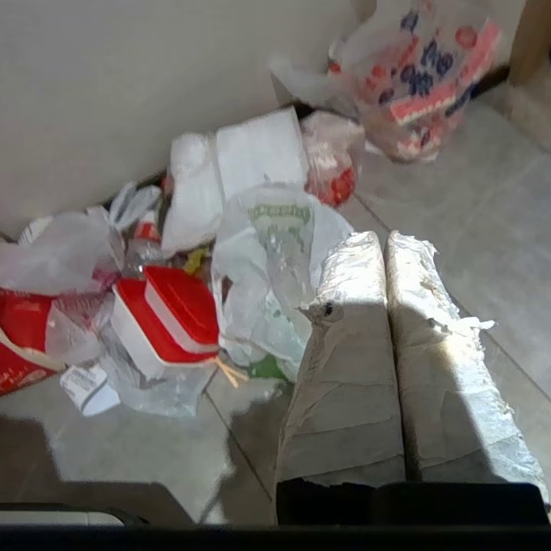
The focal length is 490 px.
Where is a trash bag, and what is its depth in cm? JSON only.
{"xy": [280, 230], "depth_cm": 64.4}
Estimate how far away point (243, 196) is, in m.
0.645
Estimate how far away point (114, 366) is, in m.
0.731
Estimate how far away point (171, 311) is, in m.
0.728
